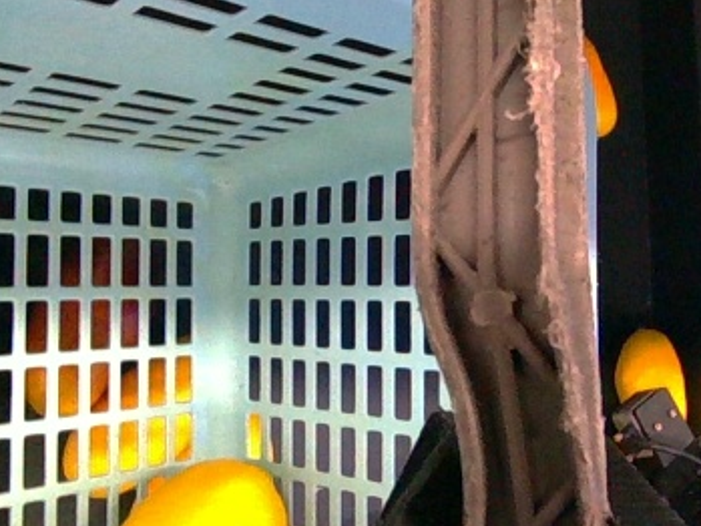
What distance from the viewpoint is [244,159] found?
1.212 ft

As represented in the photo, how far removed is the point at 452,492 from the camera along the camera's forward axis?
8.0cm

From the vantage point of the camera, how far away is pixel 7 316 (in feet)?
1.122

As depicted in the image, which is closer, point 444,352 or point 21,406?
point 444,352

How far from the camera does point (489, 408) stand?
74 millimetres

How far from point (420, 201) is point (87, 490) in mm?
319

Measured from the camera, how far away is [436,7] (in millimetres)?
81

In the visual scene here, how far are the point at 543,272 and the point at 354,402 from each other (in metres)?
0.272

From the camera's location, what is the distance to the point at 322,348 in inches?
13.85

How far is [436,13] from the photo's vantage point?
0.081m

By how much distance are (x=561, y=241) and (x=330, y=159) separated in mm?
271

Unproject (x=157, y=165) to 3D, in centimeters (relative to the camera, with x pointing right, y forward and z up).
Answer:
(-8.6, 37.2, 4.4)

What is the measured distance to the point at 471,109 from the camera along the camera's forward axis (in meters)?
0.078

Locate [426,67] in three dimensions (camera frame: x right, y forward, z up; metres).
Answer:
(0.008, 0.079, 0.019)

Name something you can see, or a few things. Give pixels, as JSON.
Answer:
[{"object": "yellow fruit", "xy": [651, 370]}]

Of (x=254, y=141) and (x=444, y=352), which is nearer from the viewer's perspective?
(x=444, y=352)

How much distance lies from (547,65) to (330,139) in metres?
0.258
